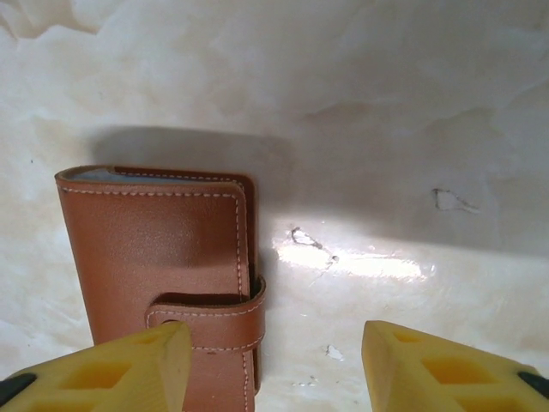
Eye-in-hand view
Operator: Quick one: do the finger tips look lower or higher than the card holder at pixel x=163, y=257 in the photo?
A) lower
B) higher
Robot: A
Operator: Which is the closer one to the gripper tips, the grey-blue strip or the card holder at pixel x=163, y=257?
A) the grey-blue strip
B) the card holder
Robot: B
